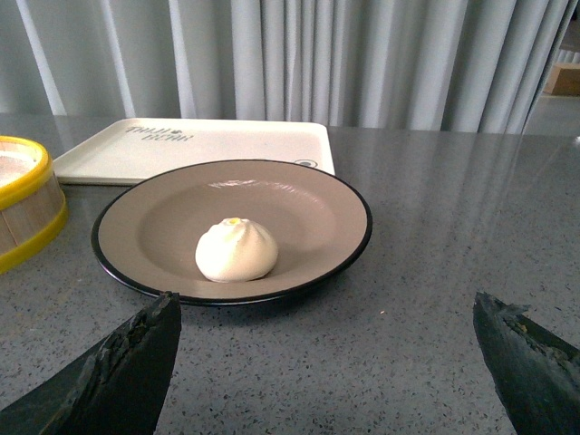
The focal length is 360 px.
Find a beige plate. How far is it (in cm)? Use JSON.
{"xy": [299, 213], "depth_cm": 35.4}
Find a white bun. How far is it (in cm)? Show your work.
Position in the image: (236, 251)
Edge pixels: (196, 250), (277, 250)
Span in pixels = 277 - 196 = 81 px
Actual span ~ 5.6 cm
Distance = focal length * actual span / span in pixels = 360 * 5.6 / 81 = 24.9 cm
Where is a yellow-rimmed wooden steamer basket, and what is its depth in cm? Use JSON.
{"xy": [23, 204], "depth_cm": 31.4}
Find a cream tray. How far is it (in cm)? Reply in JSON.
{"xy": [227, 146], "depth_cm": 60.2}
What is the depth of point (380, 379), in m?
0.221
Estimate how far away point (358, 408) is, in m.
0.205
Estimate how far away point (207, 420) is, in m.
0.197
